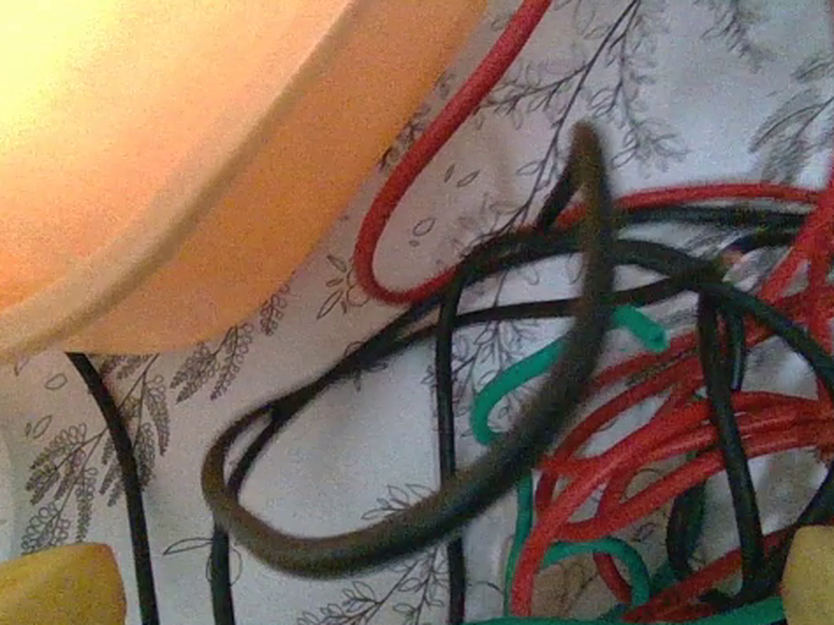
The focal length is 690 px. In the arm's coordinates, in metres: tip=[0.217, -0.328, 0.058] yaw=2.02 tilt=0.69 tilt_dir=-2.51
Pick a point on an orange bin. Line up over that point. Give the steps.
Orange bin: at (220, 161)
Spot straight below the gripper: (481, 542)
Error right in the image ≈ -0.024 m
Error up in the image ≈ 0.050 m
Image right, in the arm's axes = (cos(yaw), sin(yaw)) = (cos(2.02), sin(2.02)) = (-0.434, 0.901)
Image up, in the arm's axes = (-sin(yaw), cos(yaw)) = (-0.901, -0.434)
Move = error right × image right + error up × image up = -0.024 × (-0.434, 0.901) + 0.050 × (-0.901, -0.434) = (-0.035, -0.043) m
New position = tip + move = (0.217, -0.328) + (-0.035, -0.043) = (0.182, -0.371) m
Length of the move = √((-0.035)² + (-0.043)²) = 0.055 m
Lined up before the move (within 0.02 m)? 0.055 ≥ 0.02, so no
